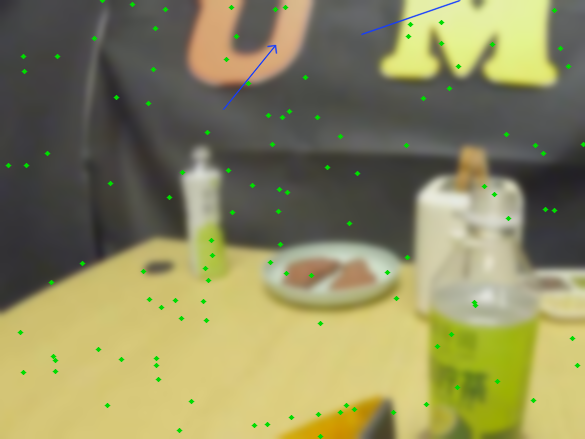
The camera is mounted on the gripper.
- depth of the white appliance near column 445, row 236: 0.42 metres
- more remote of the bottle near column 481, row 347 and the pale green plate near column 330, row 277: the pale green plate
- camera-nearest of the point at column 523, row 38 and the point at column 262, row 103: the point at column 523, row 38
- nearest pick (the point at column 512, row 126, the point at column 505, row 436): the point at column 505, row 436
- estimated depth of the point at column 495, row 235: 0.19 metres
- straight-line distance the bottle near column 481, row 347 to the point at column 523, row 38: 0.73 metres
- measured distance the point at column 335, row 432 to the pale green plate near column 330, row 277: 0.49 metres
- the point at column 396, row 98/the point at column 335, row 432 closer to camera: the point at column 335, row 432
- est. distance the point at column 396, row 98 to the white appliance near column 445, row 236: 0.43 metres
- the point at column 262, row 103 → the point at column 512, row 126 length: 0.50 metres
